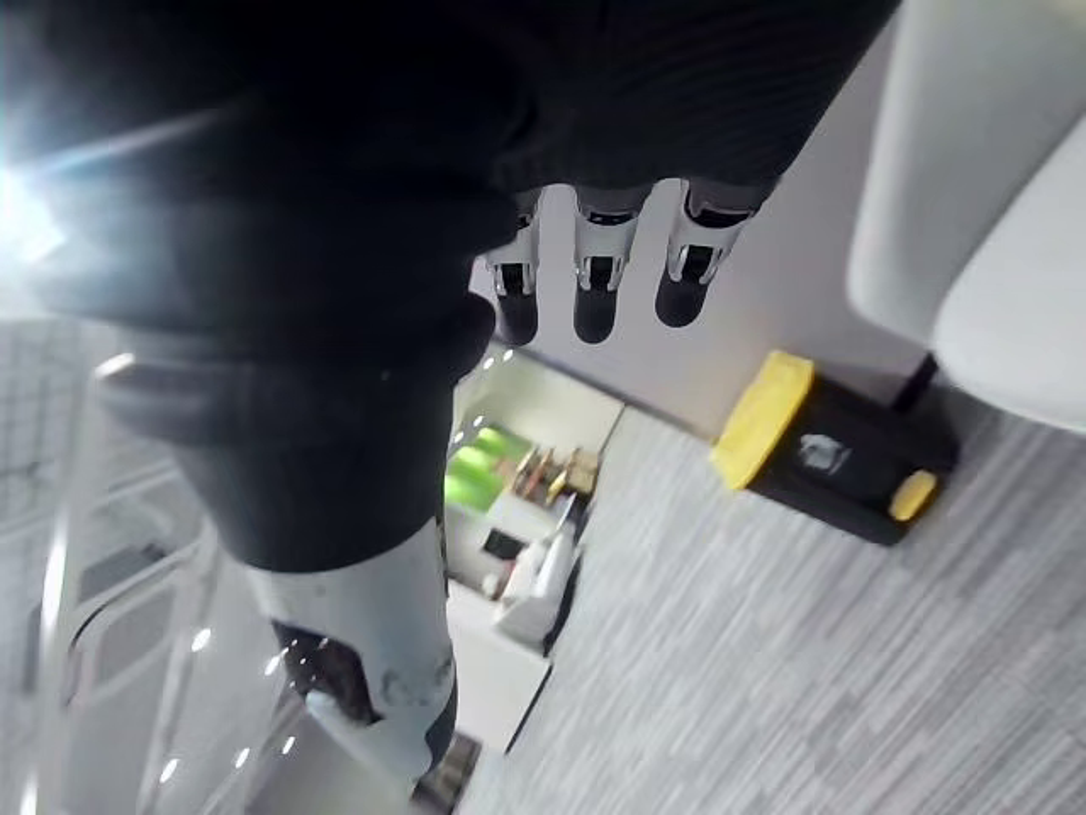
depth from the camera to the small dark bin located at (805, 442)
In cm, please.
116.1 centimetres
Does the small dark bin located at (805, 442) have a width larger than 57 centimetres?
No
